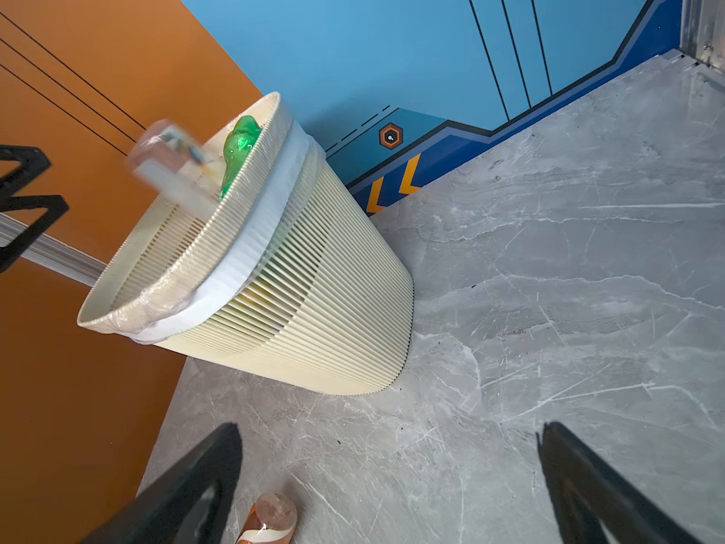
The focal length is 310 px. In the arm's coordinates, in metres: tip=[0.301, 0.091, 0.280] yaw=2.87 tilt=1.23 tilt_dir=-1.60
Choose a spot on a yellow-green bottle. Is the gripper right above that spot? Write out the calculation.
Yellow-green bottle: at (241, 140)
Going straight down, the gripper lands at: (554, 497)
Offset right in the picture ≈ -0.134 m
Offset up in the picture ≈ 0.237 m
Picture right, in the arm's axes = (cos(yaw), sin(yaw)) = (cos(2.87), sin(2.87)) = (-0.963, 0.268)
Picture up, in the arm's axes = (-sin(yaw), cos(yaw)) = (-0.268, -0.963)
Move = offset right * picture right + offset up * picture up = -0.134 * (-0.963, 0.268) + 0.237 * (-0.268, -0.963) = (0.066, -0.264) m
Target = tip + move = (0.301, 0.091) + (0.066, -0.264) = (0.367, -0.173) m
Distance to move = sqrt(0.066^2 + (-0.264)^2) = 0.272 m
Lined up (within 0.02 m)? 0.272 >= 0.02, so no
